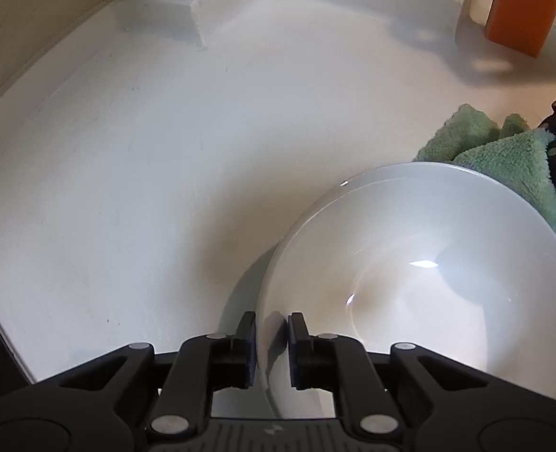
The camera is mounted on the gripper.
For the spot at pixel [281, 191] and the white bowl at pixel [442, 270], whose distance to the camera is larger? The spot at pixel [281, 191]
Please give distance of the white bowl at pixel [442, 270] from the spot at pixel [281, 191]. Roughly is fine. Don't use digits. Thirteen centimetres
Report the depth value at the spot at pixel [415, 246]. Roughly is fine. Don't use digits. Eighteen centimetres
delta depth the spot at pixel [71, 132] vs the spot at pixel [443, 113]? Roughly is fine. Don't use digits. Five centimetres
